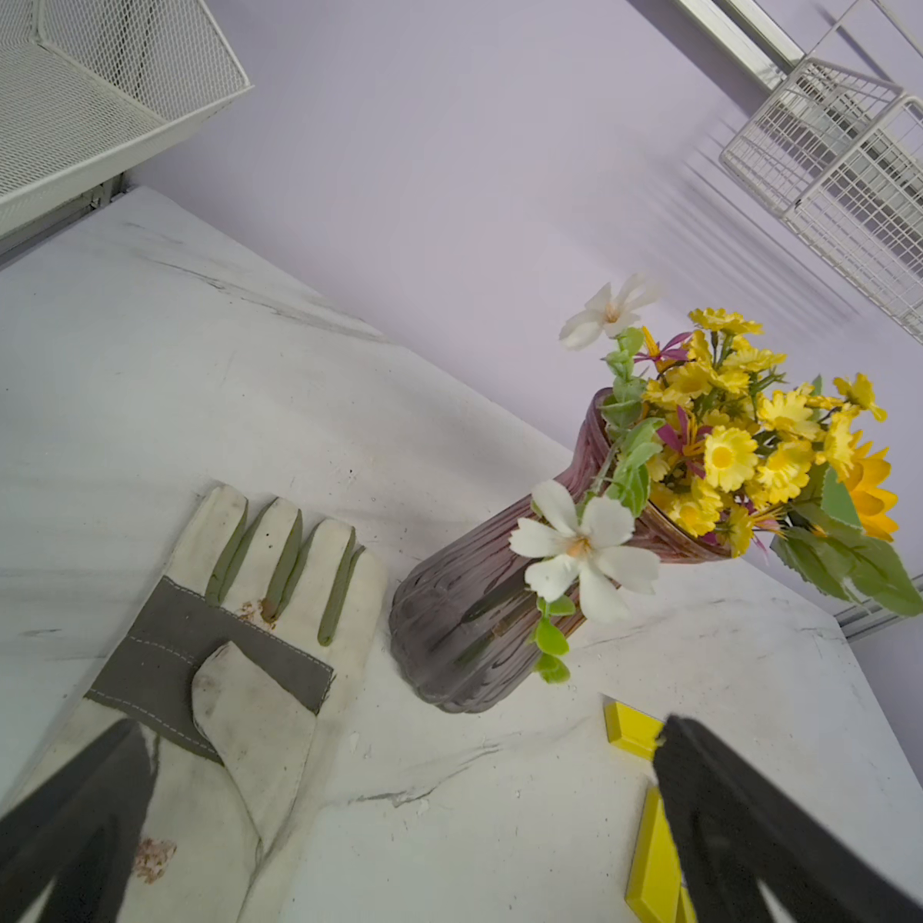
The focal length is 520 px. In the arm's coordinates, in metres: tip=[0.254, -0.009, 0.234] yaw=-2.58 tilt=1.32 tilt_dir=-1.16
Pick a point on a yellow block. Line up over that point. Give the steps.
Yellow block: at (632, 728)
Where the gripper would land: (155, 922)
Offset right in the image ≈ 0.333 m
Offset up in the image ≈ 0.133 m
Image right, in the arm's axes = (cos(yaw), sin(yaw)) = (cos(-2.58), sin(-2.58)) = (-0.846, -0.533)
Image up, in the arm's axes = (-sin(yaw), cos(yaw)) = (0.533, -0.846)
Move = offset right * image right + offset up * image up = 0.333 * (-0.846, -0.533) + 0.133 * (0.533, -0.846) = (-0.211, -0.290) m
Target = tip + move = (0.254, -0.009) + (-0.211, -0.290) = (0.043, -0.299) m
Length of the move = sqrt((-0.211)^2 + (-0.290)^2) = 0.359 m
Lined up already (within 0.02 m)? 0.359 >= 0.02, so no
